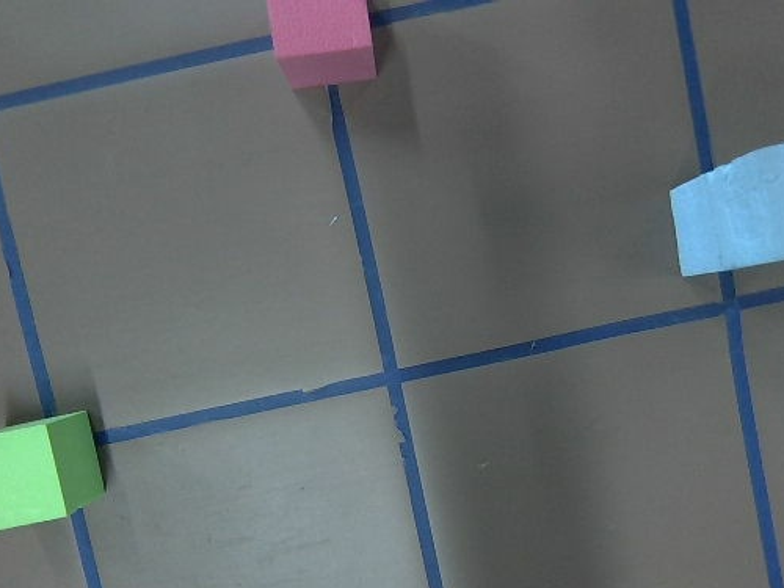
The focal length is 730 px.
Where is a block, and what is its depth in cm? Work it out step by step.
Location: (27, 474)
Edges: (19, 426), (41, 521)
Span in the image = √((41 - 19)² + (521 - 426)²) = 98 px
Actual span ≈ 6.1 cm
Depth = focal length · actual span / span in the image = 730 · 6.1 / 98 = 45.4 cm
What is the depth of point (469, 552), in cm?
51.8
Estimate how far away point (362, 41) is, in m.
0.43
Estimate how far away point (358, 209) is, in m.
0.50
